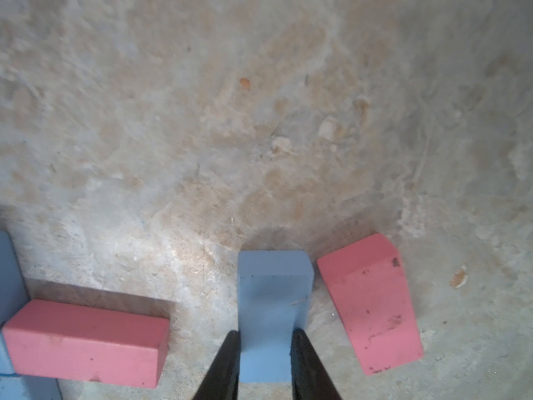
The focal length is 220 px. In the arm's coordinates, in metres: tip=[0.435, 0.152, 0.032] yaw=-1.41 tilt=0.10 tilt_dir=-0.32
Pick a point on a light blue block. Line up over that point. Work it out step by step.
Light blue block: pixel (5, 386)
Going straight down, the gripper lands at: (265, 339)
Offset right in the picture ≈ -0.119 m
Offset up in the picture ≈ -0.026 m
Picture right, in the arm's axes = (cos(yaw), sin(yaw)) = (cos(-1.41), sin(-1.41)) = (0.160, -0.987)
Picture up, in the arm's axes = (-sin(yaw), cos(yaw)) = (0.987, 0.160)
Move = offset right × picture right + offset up × picture up = -0.119 × (0.160, -0.987) + (-0.026) × (0.987, 0.160) = (-0.045, 0.113) m
Target = tip + move = (0.435, 0.152) + (-0.045, 0.113) = (0.390, 0.265) m
Length of the move = √((-0.045)² + 0.113²) = 0.122 m
Lined up before moving (within 0.02 m)? 0.122 ≥ 0.02, so no
